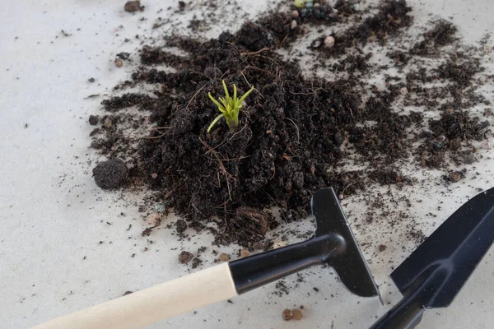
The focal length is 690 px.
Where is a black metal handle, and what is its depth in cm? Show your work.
Location: (283, 261)
Endpoints: (233, 279), (344, 240)
Apparent span = sqrt((344 - 233)^2 + (279 - 240)^2) = 118 px
Real span: about 4.6 cm
Depth = focal length * real span / apparent span = 690 * 4.6 / 118 = 26.9 cm
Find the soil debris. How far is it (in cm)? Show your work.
Location: (110, 173)
Endpoints: (95, 179), (127, 168)
Apparent span = sqrt((127 - 95)^2 + (179 - 168)^2) = 34 px
Real span: about 1.6 cm
Depth = focal length * real span / apparent span = 690 * 1.6 / 34 = 32.5 cm
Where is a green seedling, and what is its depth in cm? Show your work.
Location: (229, 108)
Endpoints: (208, 132), (235, 85)
Apparent span = sqrt((235 - 208)^2 + (132 - 85)^2) = 54 px
Real span: about 2.3 cm
Depth = focal length * real span / apparent span = 690 * 2.3 / 54 = 29.4 cm
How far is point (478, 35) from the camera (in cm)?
36.5
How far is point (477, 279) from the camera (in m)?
0.288
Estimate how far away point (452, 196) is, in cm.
30.9
